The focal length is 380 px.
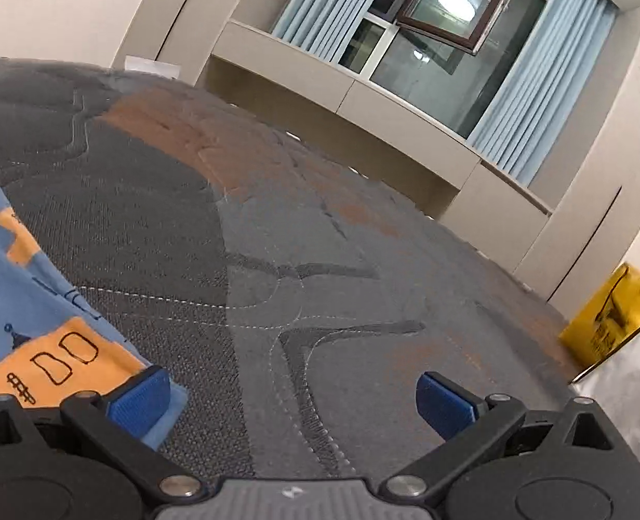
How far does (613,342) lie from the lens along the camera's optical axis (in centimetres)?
59.3

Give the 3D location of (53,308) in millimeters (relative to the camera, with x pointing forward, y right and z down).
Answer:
(122, -102, 18)

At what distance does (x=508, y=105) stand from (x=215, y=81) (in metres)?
1.601

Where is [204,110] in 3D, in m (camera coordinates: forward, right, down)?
(0.824, -0.262, -0.351)

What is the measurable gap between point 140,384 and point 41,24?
1810mm

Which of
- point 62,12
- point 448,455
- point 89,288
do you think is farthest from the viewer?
point 62,12

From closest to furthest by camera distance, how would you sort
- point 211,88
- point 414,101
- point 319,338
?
1. point 319,338
2. point 211,88
3. point 414,101

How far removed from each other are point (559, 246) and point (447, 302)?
1.535 metres

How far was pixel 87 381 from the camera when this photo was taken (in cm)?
10.8

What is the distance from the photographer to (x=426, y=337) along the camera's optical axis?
0.362 metres

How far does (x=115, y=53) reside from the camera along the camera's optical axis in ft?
5.341

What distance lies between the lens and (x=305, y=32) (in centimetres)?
190.5

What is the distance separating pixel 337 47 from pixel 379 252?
5.972 ft

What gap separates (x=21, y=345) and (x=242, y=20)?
78.63 inches

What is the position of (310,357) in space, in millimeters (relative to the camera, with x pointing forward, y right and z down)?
(232, -5, 59)

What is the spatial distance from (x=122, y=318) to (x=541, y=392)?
1.572ft

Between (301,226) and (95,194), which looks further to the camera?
(301,226)

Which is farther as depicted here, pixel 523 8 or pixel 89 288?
pixel 523 8

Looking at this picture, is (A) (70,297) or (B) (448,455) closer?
(B) (448,455)

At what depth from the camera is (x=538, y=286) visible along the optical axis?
1.726 metres

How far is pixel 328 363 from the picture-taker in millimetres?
235

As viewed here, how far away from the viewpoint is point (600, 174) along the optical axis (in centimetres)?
151.3

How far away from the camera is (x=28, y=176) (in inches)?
8.76
